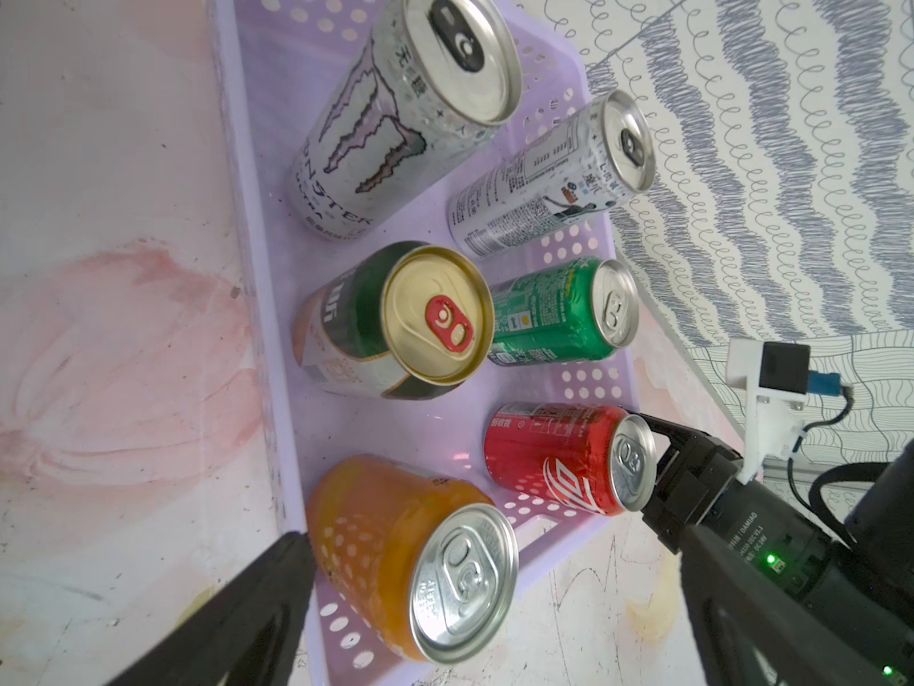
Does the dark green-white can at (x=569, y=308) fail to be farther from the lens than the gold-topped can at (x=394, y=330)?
No
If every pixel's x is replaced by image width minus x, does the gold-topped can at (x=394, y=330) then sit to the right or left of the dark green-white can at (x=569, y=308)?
Right
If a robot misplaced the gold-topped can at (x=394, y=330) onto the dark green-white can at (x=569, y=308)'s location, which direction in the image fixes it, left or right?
Left
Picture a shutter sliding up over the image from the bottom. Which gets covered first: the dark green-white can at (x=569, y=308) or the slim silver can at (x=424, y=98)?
The dark green-white can
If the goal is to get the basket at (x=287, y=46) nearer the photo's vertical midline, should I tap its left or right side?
Left
